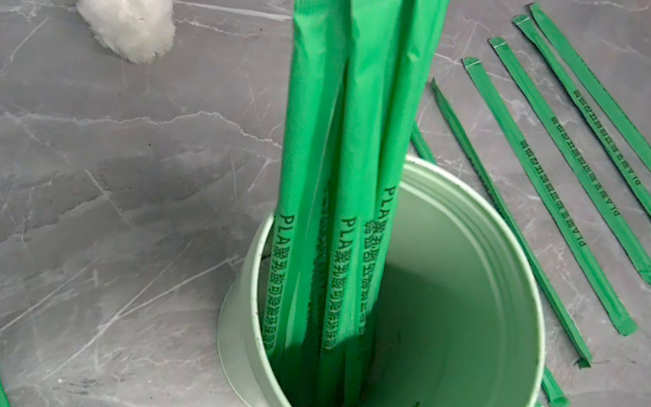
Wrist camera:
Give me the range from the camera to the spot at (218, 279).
284mm
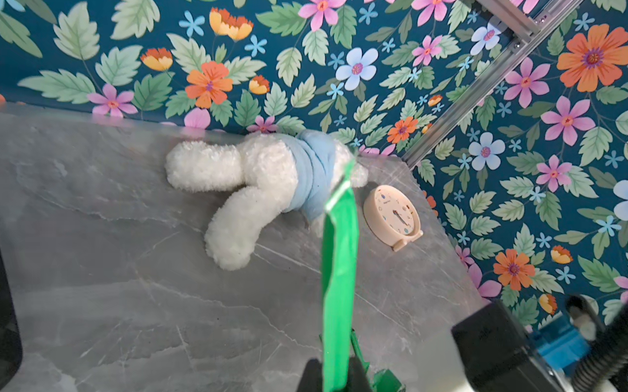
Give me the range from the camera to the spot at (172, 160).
459mm
